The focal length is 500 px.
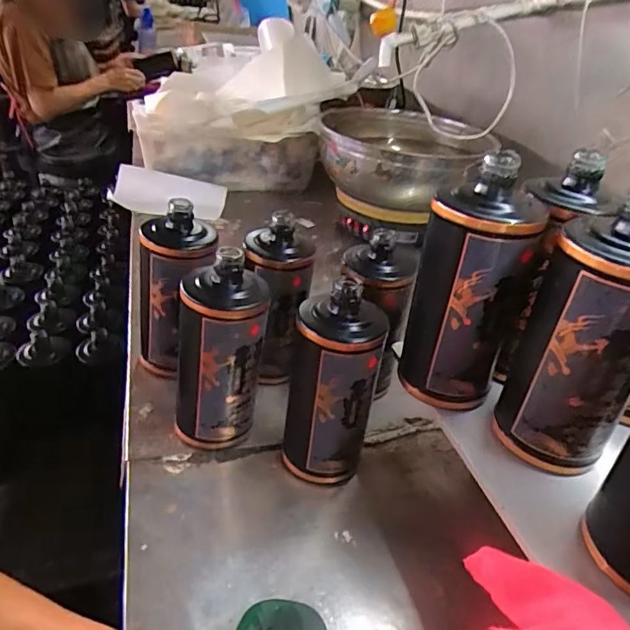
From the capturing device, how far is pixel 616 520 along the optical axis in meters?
0.293

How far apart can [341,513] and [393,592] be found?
0.272ft

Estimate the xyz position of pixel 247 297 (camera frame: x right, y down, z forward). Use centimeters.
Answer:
(-5.8, -1.5, 43.0)

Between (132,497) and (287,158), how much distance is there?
785 mm

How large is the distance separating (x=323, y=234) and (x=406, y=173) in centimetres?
22.5

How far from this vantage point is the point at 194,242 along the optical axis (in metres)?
0.510

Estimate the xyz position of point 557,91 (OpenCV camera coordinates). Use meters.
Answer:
(0.394, -0.362, 0.808)

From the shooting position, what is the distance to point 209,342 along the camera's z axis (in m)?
0.435

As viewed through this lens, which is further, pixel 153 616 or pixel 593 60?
pixel 593 60

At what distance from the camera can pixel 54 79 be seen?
1818 millimetres

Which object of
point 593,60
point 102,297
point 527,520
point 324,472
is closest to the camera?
point 527,520

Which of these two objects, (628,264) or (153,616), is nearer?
(628,264)

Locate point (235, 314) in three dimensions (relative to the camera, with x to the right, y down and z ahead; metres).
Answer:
(-0.067, -0.001, 0.423)

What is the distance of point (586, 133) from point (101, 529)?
3.255 feet

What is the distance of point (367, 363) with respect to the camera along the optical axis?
416mm

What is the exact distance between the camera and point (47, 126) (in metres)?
1.793

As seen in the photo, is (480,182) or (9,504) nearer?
(480,182)

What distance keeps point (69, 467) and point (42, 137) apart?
4.842 ft

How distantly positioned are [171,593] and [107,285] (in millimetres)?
739

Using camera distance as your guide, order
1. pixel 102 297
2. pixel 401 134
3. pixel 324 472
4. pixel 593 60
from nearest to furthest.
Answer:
pixel 324 472, pixel 593 60, pixel 102 297, pixel 401 134

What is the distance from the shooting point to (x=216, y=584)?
38.3 centimetres

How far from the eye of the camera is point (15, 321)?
0.903 metres

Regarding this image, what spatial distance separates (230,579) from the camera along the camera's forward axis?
0.386 metres
